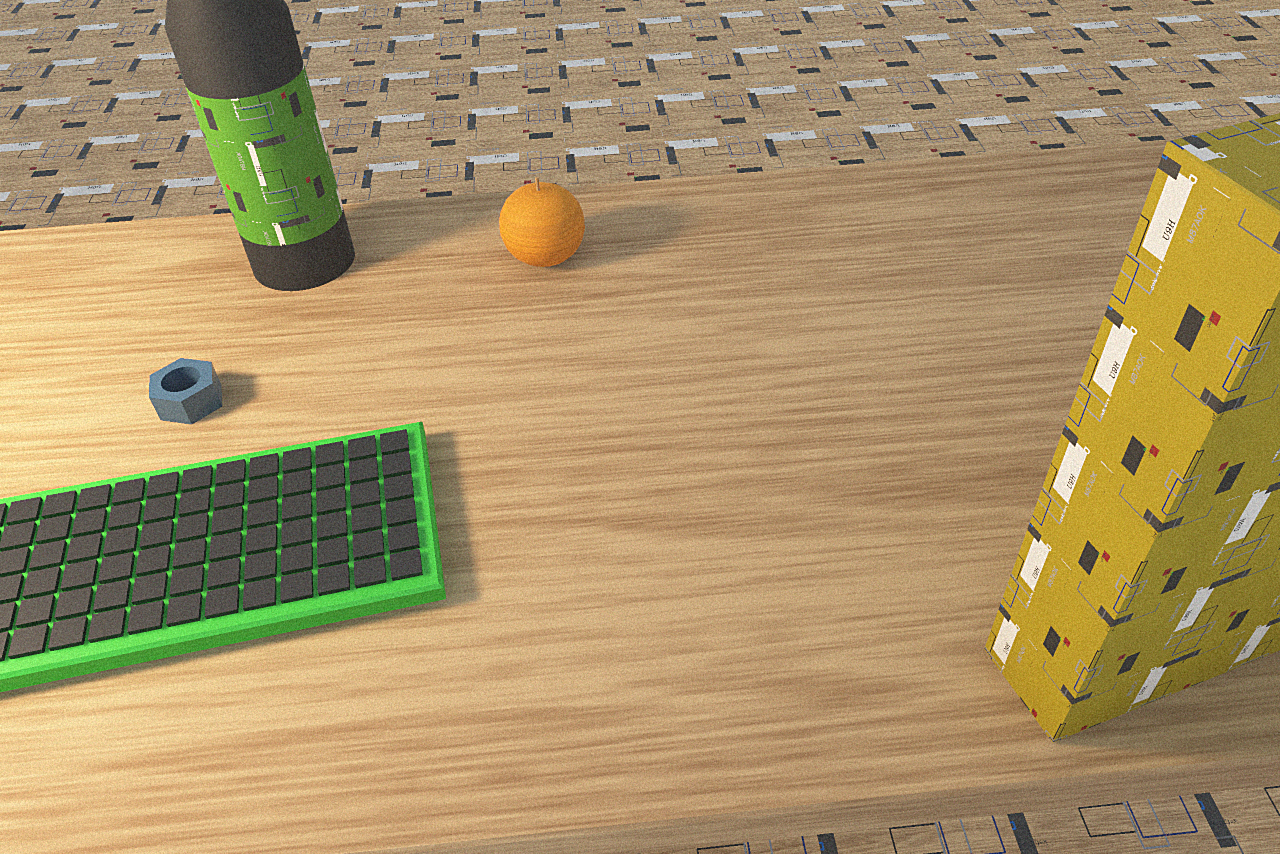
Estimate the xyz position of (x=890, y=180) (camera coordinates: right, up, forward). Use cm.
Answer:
(20.3, 20.0, 83.3)

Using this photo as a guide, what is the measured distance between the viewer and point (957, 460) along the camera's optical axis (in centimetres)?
61.0

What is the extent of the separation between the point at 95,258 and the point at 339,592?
1.386ft

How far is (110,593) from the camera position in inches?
21.21

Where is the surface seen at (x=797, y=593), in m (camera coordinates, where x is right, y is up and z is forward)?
(0.084, -0.088, 0.545)

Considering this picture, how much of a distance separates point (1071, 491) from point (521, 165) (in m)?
1.878

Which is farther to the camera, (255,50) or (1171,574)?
(255,50)

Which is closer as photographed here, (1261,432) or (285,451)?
(1261,432)

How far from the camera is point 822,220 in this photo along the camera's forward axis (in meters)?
0.795

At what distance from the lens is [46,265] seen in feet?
2.577

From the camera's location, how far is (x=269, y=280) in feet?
2.457

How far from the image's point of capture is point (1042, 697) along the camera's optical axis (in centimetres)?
47.7

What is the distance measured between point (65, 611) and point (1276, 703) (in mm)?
603

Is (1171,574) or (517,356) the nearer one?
(1171,574)

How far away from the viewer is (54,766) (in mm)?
488

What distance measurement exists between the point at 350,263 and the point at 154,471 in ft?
0.765

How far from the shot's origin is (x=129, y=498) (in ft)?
1.925
